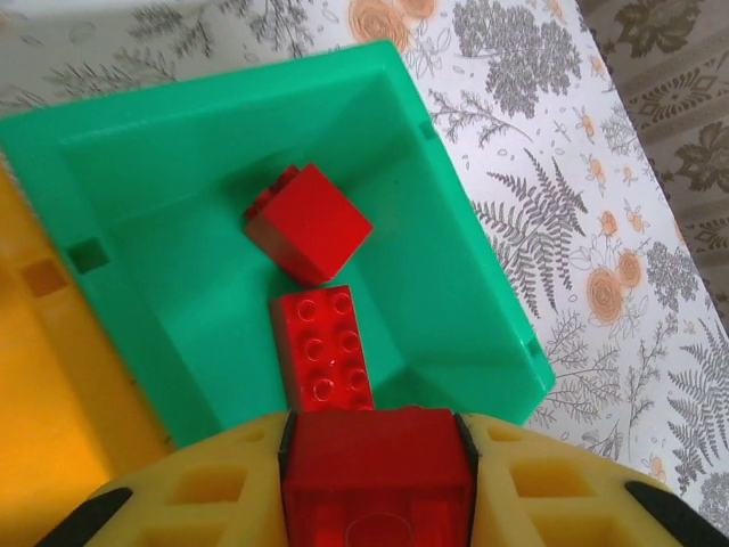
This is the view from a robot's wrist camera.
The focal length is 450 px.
closer one (the green rectangular plastic bin at x=160, y=194, the red studded plastic brick at x=376, y=483)	the red studded plastic brick
the point at x=244, y=264 distance to camera	19.3 cm
the point at x=600, y=339 camera range	31.0 cm
the point at x=382, y=288 z distance from camera	21.3 cm
the point at x=273, y=131 depth from viewpoint	15.5 cm
estimated depth of the point at x=709, y=456	35.4 cm
the green rectangular plastic bin at x=160, y=194 distance from the point at x=235, y=246	3.9 cm
more distant: the point at x=235, y=246 or the point at x=460, y=226	the point at x=235, y=246
